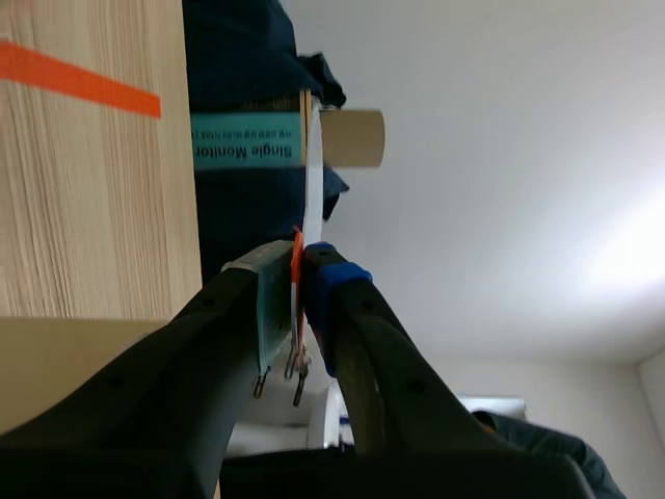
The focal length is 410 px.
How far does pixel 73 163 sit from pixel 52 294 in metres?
0.083

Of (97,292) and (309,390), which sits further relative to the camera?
(309,390)

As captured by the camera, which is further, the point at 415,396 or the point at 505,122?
the point at 505,122

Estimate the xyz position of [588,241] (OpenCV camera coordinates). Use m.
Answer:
(0.852, -0.019, 1.376)

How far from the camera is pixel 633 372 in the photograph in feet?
7.557

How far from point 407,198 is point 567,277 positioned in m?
0.797

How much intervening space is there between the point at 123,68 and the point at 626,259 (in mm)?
1669

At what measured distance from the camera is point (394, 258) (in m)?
1.533

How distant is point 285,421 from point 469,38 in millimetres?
2201

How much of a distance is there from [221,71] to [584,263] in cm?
148.5

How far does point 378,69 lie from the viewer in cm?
89.7

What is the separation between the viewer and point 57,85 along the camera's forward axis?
24.1 centimetres

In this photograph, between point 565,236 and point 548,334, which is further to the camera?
point 548,334

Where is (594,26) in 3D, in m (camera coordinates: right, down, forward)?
(0.512, -0.442, 0.803)

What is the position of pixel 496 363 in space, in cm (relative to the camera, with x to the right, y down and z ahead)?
(92.8, 68.7, 239.3)

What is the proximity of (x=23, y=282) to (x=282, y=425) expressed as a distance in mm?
2388

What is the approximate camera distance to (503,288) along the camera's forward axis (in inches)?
65.72

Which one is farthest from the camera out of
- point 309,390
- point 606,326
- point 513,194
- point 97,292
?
point 309,390

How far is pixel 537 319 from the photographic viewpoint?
1892mm

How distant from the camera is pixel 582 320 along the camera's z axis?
187.6cm

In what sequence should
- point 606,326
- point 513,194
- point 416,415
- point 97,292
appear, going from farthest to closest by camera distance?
point 606,326, point 513,194, point 97,292, point 416,415

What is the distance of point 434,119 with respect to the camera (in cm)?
100.1

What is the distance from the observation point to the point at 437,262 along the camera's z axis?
153.9 cm
